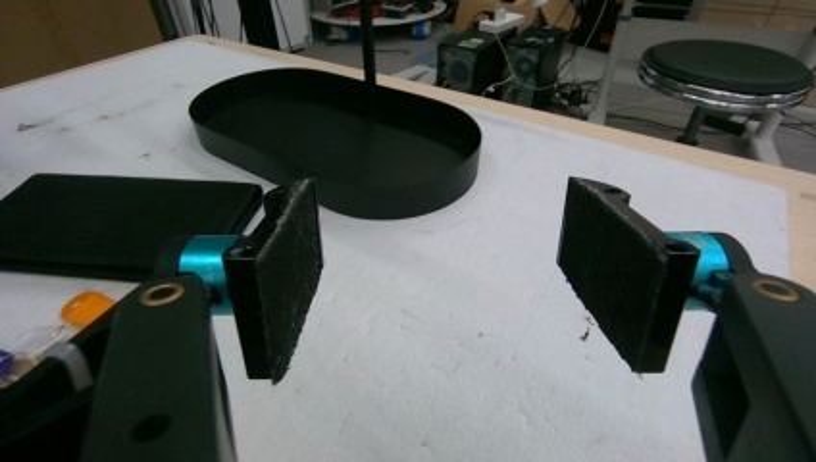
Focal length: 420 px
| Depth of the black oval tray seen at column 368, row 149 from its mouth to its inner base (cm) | 2.8 cm |
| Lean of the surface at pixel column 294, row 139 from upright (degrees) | 89° |
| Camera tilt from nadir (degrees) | 50° |
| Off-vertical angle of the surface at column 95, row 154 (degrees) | 90° |
